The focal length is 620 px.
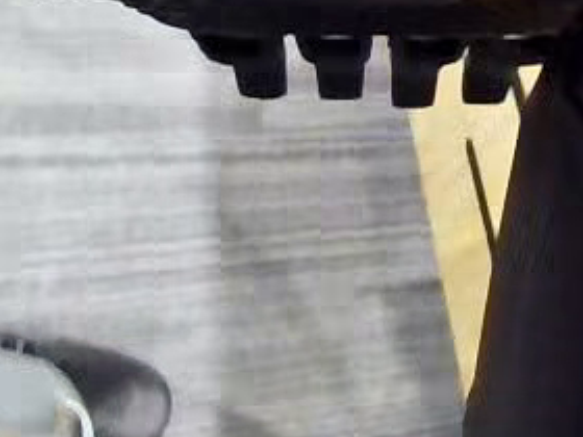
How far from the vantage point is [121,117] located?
621mm

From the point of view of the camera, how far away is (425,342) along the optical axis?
59.2cm

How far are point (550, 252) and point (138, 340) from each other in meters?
0.543

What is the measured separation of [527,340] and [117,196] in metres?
0.567

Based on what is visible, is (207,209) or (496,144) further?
(207,209)

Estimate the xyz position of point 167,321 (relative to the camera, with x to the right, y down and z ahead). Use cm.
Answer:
(-10.5, 8.8, 57.9)

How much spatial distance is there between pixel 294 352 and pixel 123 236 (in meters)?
0.187

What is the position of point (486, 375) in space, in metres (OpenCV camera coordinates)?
(0.025, 0.020, 0.080)

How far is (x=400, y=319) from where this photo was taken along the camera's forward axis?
595 millimetres

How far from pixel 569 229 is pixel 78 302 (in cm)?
56.3

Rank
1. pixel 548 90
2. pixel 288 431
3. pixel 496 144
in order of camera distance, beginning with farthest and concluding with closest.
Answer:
pixel 288 431, pixel 496 144, pixel 548 90

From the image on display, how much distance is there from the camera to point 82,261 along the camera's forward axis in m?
0.587

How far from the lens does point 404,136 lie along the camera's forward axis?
641mm

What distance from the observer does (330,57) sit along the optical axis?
0.115 meters

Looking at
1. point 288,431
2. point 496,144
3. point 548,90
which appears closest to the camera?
point 548,90

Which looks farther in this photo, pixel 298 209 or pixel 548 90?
pixel 298 209

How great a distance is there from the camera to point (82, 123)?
2.025 feet

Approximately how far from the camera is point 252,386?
1.869ft

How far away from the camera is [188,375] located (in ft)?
1.862

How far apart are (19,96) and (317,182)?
11.51 inches

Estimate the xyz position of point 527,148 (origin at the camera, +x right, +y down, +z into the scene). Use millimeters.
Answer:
(28, -8, 71)

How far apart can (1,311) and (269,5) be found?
0.560 m
